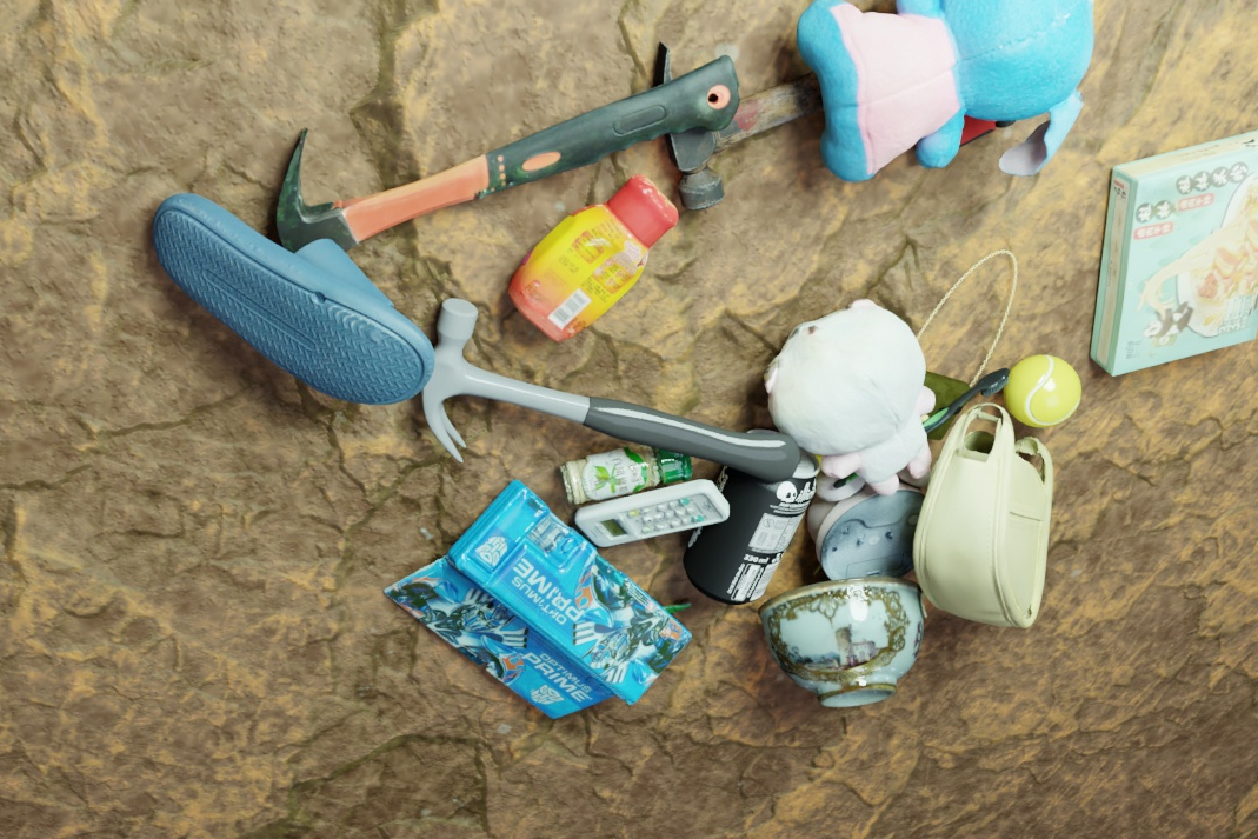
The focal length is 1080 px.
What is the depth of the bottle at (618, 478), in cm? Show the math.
Edge pixels: (564, 489), (690, 458)
True size ≈ 11.1 cm
Size in pixels = sqrt((690 - 564)^2 + (489 - 458)^2) = 130 px
Depth = focal length * true size / size in pixels = 1080 * 11.1 / 130 = 92.2 cm
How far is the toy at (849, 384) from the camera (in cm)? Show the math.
Edge pixels: (875, 302), (875, 492)
True size ≈ 15.9 cm
Size in pixels = 492 - 302 = 190 px
Depth = focal length * true size / size in pixels = 1080 * 15.9 / 190 = 90.4 cm
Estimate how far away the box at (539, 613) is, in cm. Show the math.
Edge pixels: (458, 542), (640, 698)
True size ≈ 21.6 cm
Size in pixels = sqrt((640 - 458)^2 + (698 - 542)^2) = 240 px
Depth = focal length * true size / size in pixels = 1080 * 21.6 / 240 = 97.2 cm
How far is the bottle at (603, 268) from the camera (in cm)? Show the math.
Edge pixels: (526, 318), (661, 192)
True size ≈ 13.7 cm
Size in pixels = sqrt((661 - 526)^2 + (318 - 192)^2) = 185 px
Depth = focal length * true size / size in pixels = 1080 * 13.7 / 185 = 80.0 cm
